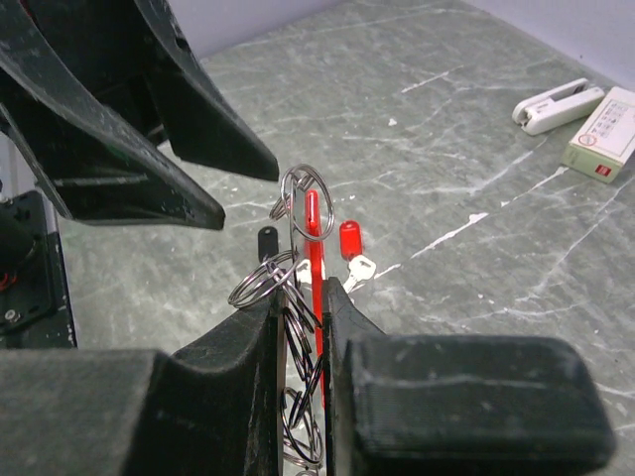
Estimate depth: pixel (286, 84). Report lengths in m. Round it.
0.59 meters
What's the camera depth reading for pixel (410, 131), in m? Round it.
0.50 meters
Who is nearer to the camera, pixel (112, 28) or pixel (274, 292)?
pixel (274, 292)
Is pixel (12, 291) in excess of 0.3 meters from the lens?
yep
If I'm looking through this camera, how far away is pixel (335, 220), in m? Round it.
0.43 meters
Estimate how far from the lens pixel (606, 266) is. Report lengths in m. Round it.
0.37 meters
